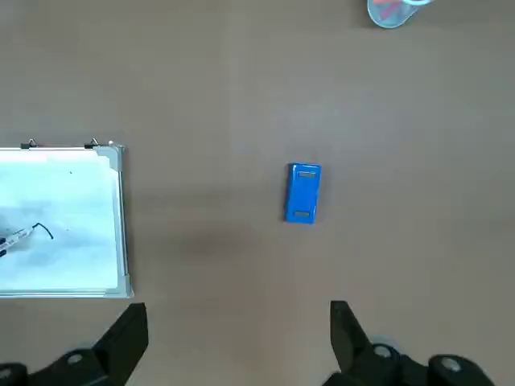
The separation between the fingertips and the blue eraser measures 42.0 centimeters.
